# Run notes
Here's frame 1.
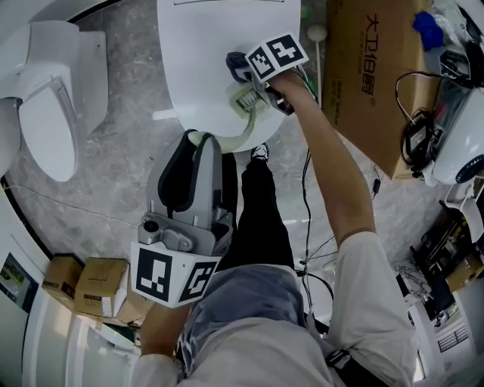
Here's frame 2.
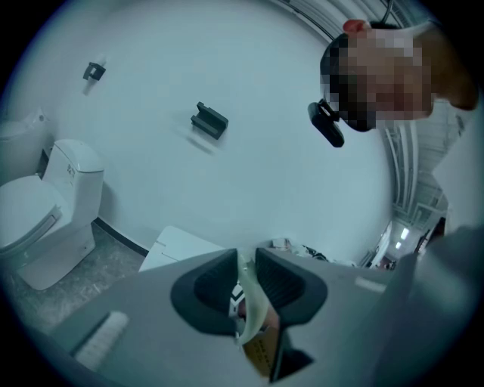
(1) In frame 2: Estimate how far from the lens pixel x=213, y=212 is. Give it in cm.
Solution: Pixel x=213, y=212 sits 67.2 cm from the camera.
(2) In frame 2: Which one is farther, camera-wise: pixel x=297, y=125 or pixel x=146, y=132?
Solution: Depth comparison of pixel x=297, y=125 and pixel x=146, y=132: the farther is pixel x=297, y=125.
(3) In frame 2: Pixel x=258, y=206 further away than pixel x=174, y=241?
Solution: Yes.
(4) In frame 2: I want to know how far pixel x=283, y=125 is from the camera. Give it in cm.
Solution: Pixel x=283, y=125 has a depth from the camera of 59.4 cm.
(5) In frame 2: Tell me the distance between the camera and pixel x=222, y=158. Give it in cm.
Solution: The camera depth at pixel x=222, y=158 is 59.5 cm.
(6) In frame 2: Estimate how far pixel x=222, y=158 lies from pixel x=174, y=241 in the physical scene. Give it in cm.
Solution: Measured in 3D, the distance from pixel x=174, y=241 to pixel x=222, y=158 is 48.6 cm.
